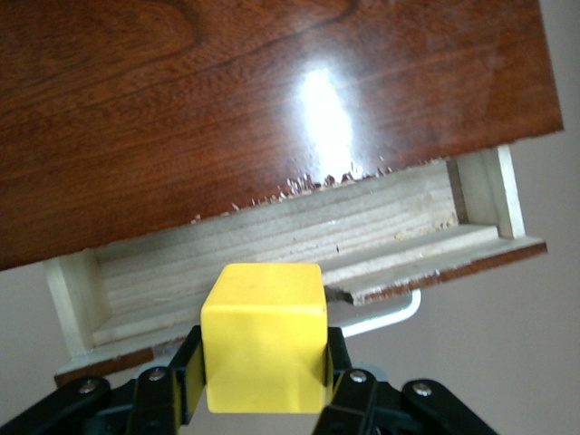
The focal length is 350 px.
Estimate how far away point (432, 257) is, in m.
0.257
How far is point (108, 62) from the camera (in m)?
0.188
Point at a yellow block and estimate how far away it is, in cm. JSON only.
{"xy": [265, 323], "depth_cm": 13.5}
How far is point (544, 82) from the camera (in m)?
0.219
